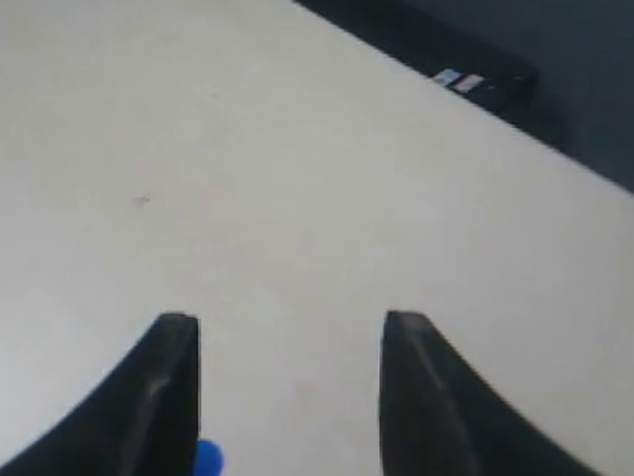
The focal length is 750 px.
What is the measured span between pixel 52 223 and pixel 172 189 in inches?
2.49

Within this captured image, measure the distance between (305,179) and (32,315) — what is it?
15.3cm

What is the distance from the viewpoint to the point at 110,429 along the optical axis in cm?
8.3

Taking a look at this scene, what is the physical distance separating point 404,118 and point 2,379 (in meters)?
0.26

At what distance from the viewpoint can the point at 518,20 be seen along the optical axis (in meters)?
0.80

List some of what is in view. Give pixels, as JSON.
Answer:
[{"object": "thin clear blue-capped tube", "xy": [206, 472]}]

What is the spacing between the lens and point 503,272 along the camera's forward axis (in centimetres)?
36.5

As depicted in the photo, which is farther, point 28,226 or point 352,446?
point 28,226

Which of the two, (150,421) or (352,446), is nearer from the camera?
(150,421)

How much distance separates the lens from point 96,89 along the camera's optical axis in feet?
1.51

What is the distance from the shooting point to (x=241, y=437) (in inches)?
12.09

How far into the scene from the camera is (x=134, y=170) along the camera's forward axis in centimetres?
41.0

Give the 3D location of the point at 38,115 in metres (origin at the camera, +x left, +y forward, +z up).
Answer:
(0.167, 0.443, 0.073)

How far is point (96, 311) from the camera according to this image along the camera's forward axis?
0.35 meters

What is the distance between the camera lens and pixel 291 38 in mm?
502

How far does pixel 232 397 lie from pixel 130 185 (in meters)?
0.14

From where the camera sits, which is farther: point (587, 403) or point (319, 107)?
point (319, 107)

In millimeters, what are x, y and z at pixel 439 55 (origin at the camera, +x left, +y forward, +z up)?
(-137, 826, 203)
